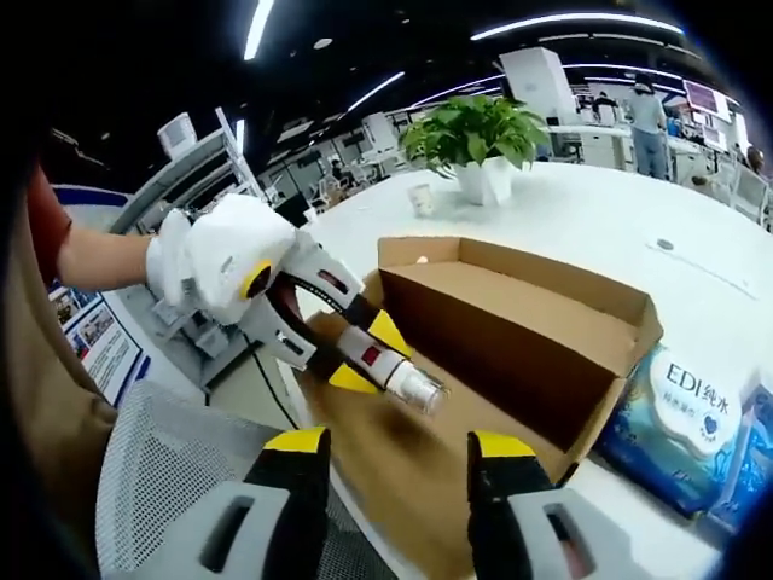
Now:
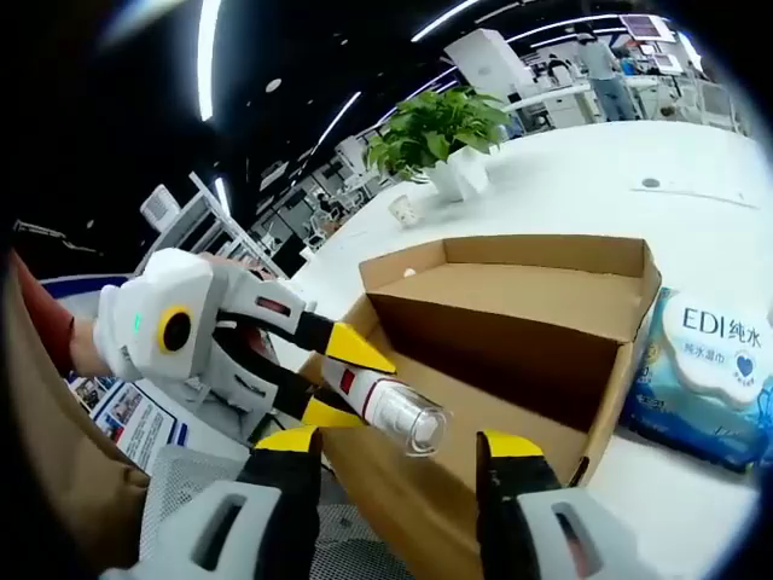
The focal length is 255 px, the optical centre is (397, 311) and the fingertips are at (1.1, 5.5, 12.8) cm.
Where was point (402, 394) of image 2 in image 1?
[422, 374]
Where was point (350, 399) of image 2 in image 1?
[373, 371]
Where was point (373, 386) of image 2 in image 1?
[398, 364]
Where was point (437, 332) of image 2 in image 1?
[443, 323]
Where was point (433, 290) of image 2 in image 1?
[446, 282]
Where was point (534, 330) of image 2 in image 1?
[538, 344]
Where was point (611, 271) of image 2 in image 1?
[610, 312]
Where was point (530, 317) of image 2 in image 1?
[539, 331]
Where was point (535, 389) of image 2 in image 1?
[522, 399]
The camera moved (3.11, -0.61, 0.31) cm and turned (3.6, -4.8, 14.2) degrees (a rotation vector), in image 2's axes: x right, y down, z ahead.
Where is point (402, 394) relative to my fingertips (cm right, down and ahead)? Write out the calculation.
Match in image 1: (422, 374)
Lens distortion: small
Without the rotation = (422, 374) rotated by (-3.6, 4.8, -14.2) degrees = (461, 381)
Shift in x = 461 - 402 = 59 px
Pixels from centre = 461 - 397 = 64 px
Depth = (focal length * move right - pixels from centre * move ahead) / shift = (255 * 3.11 - 64 * 0.31) / 59 = (793.05 - 19.84) / 59 = 773.21 / 59 = 13.1 cm
Right of the camera = (x - centre x) * depth / focal length = (402 - 397) * 13.1 / 255 = 0.3 cm
Down from the camera = (y - centre y) * depth / focal length = (394 - 311) * 13.1 / 255 = 4.3 cm
From the fingertips = (right, down, depth) - fingertips = (0.3, 4.3, 13.1) - (1.1, 5.5, 12.8) = (-0.8, -1.2, 0.3) cm
Between the fingers? maybe
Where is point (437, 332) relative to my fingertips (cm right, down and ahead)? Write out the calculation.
Match in image 1: (443, 323)
Lens distortion: small
Without the rotation = (443, 323) rotated by (-3.6, 4.8, -14.2) degrees = (469, 325)
Shift in x = 469 - 437 = 32 px
Pixels from centre = 469 - 397 = 72 px
Depth = (focal length * move right - pixels from centre * move ahead) / shift = (255 * 3.11 - 72 * 0.31) / 32 = (793.05 - 22.32) / 32 = 770.73 / 32 = 24.1 cm
Right of the camera = (x - centre x) * depth / focal length = (437 - 397) * 24.1 / 255 = 3.8 cm
Down from the camera = (y - centre y) * depth / focal length = (332 - 311) * 24.1 / 255 = 2.0 cm
From the fingertips = (right, down, depth) - fingertips = (3.8, 2.0, 24.1) - (1.1, 5.5, 12.8) = (2.7, -3.5, 11.3) cm
Between the fingers? no
